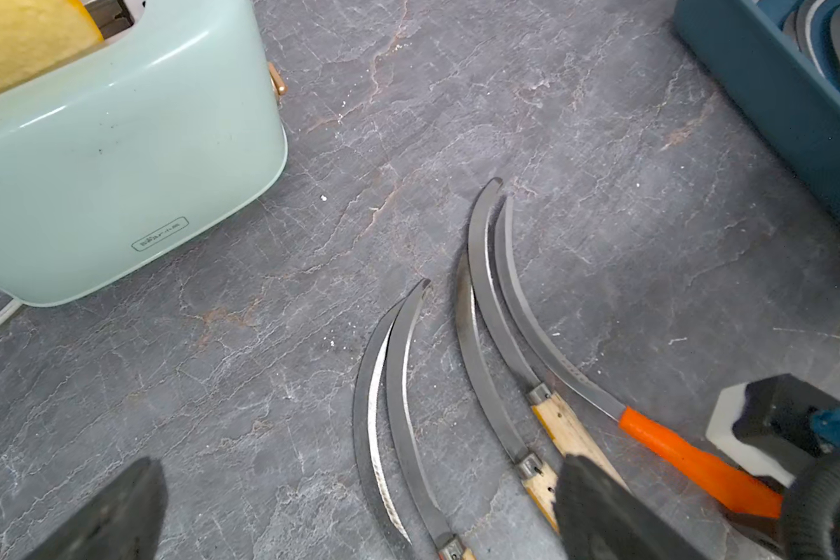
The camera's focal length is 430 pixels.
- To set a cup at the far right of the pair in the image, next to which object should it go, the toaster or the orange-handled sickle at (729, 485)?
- The orange-handled sickle
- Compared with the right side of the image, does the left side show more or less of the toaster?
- More
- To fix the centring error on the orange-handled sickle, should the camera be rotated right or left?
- Right
